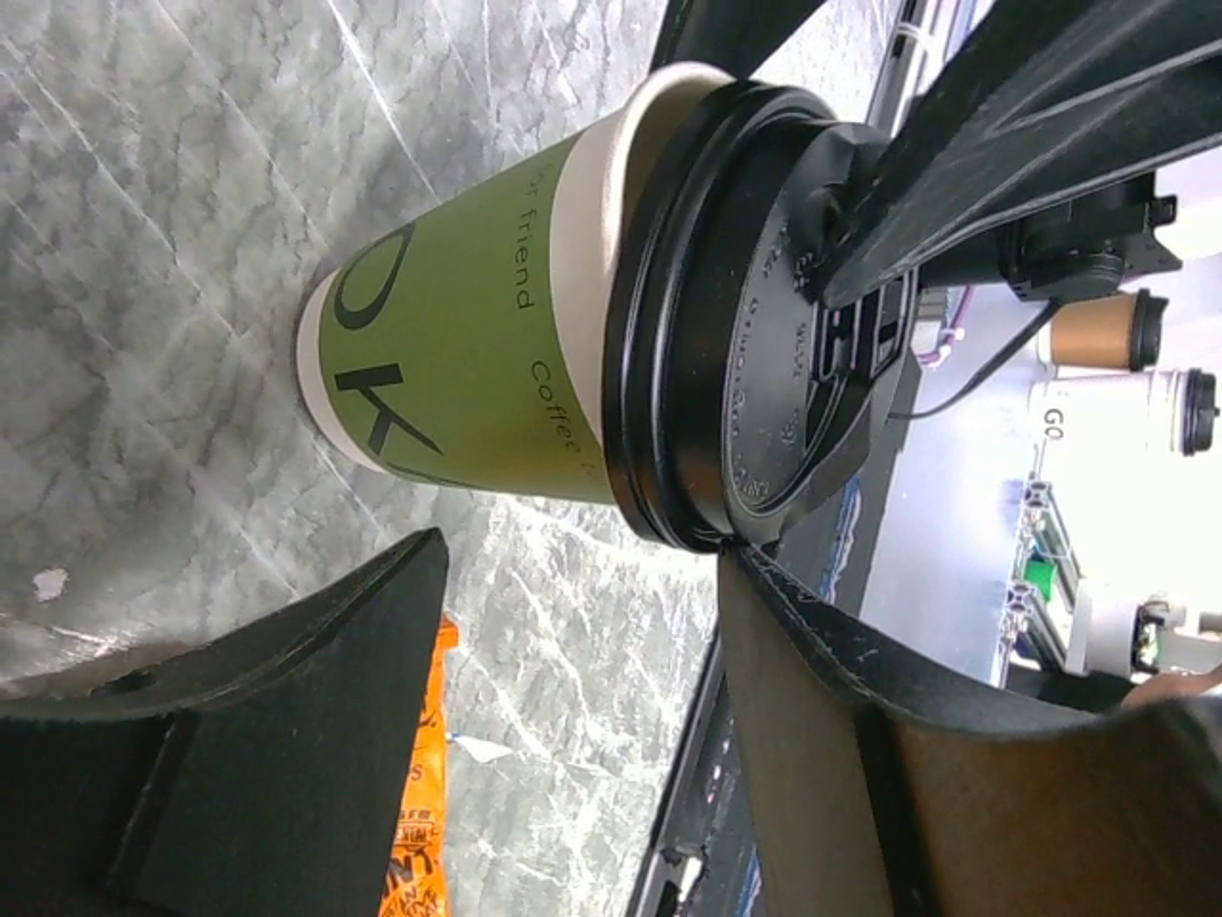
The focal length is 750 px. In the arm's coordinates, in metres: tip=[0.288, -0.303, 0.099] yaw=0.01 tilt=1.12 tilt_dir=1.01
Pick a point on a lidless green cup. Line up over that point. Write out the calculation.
Lidless green cup: pixel (451, 344)
Where the gripper would land: (354, 519)
Error right in the picture ~ -0.024 m, ignoring height (the point only appears right of the landing spot because of the viewpoint)
Error up in the picture ~ 0.039 m
Picture right, in the arm's axes = (cos(yaw), sin(yaw)) = (cos(0.01), sin(0.01)) = (1.000, 0.010)
Picture up, in the arm's axes = (-sin(yaw), cos(yaw)) = (-0.010, 1.000)
Move = error right * picture right + error up * picture up = -0.024 * (1.000, 0.010) + 0.039 * (-0.010, 1.000) = (-0.024, 0.039) m
Target = tip + move = (0.288, -0.303) + (-0.024, 0.039) = (0.264, -0.264) m
Distance to move = sqrt((-0.024)**2 + 0.039**2) = 0.046 m
Lined up before moving (within 0.02 m)? 0.046 >= 0.02, so no
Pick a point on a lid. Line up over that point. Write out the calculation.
Lid: pixel (736, 383)
Where the gripper would land: (354, 519)
Error right in the picture ~ -0.010 m, ignoring height (the point only appears right of the landing spot because of the viewpoint)
Error up in the picture ~ 0.030 m
Picture right, in the arm's axes = (cos(yaw), sin(yaw)) = (cos(0.01), sin(0.01)) = (1.000, 0.010)
Picture up, in the arm's axes = (-sin(yaw), cos(yaw)) = (-0.010, 1.000)
Move = error right * picture right + error up * picture up = -0.010 * (1.000, 0.010) + 0.030 * (-0.010, 1.000) = (-0.010, 0.030) m
Target = tip + move = (0.288, -0.303) + (-0.010, 0.030) = (0.278, -0.273) m
Distance to move = sqrt((-0.010)**2 + 0.030**2) = 0.032 m
Lined up before moving (within 0.02 m)? 0.032 >= 0.02, so no
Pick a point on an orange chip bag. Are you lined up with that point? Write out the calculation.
Orange chip bag: pixel (413, 864)
Where the gripper would land: (354, 519)
Error right in the picture ~ 0.015 m
Error up in the picture ~ -0.101 m
Picture right, in the arm's axes = (cos(yaw), sin(yaw)) = (cos(0.01), sin(0.01)) = (1.000, 0.010)
Picture up, in the arm's axes = (-sin(yaw), cos(yaw)) = (-0.010, 1.000)
Move = error right * picture right + error up * picture up = 0.015 * (1.000, 0.010) + (-0.101) * (-0.010, 1.000) = (0.016, -0.101) m
Target = tip + move = (0.288, -0.303) + (0.016, -0.101) = (0.304, -0.404) m
Distance to move = sqrt(0.016**2 + (-0.101)**2) = 0.102 m
Lined up (within 0.02 m)? 0.102 >= 0.02, so no
